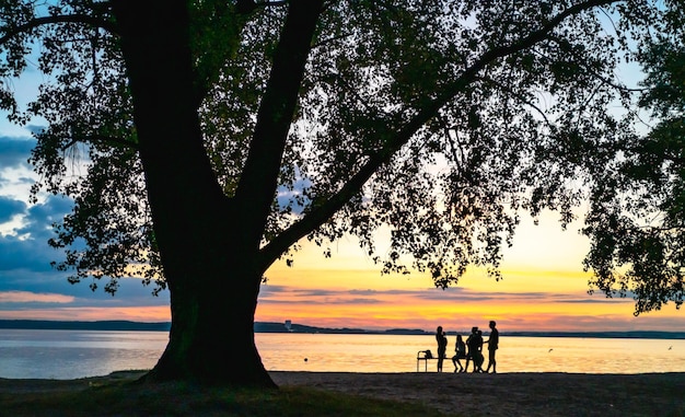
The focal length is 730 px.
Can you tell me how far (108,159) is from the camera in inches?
877

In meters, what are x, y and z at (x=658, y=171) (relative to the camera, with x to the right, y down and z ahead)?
(10.88, -1.28, 25.27)

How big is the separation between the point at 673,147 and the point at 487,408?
484 inches

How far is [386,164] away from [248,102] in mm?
4306

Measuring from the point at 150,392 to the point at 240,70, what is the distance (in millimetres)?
8964

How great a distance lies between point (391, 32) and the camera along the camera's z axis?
1903 cm

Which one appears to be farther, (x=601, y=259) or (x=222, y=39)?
(x=601, y=259)

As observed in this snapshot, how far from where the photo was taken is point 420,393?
20391 millimetres

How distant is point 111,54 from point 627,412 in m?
17.2

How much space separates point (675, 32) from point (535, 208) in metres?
5.91

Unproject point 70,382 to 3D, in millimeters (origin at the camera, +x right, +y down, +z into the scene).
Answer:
(-7952, 5088, 21438)

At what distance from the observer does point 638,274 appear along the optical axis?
28516mm

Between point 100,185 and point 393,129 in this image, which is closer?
point 393,129

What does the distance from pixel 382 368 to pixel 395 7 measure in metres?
63.7

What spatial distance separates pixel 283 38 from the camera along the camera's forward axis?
1653 cm

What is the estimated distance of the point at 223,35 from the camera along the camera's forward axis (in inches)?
620

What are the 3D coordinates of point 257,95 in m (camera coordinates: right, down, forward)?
(-2.18, -2.90, 18.84)

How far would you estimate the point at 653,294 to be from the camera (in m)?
29.7

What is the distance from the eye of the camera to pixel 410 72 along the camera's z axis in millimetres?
17609

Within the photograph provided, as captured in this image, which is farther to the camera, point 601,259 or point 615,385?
point 601,259

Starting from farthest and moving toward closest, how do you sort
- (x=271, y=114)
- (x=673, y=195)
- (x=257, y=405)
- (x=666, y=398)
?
1. (x=673, y=195)
2. (x=666, y=398)
3. (x=271, y=114)
4. (x=257, y=405)

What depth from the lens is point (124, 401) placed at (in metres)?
13.5

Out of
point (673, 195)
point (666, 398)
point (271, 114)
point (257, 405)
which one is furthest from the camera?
point (673, 195)
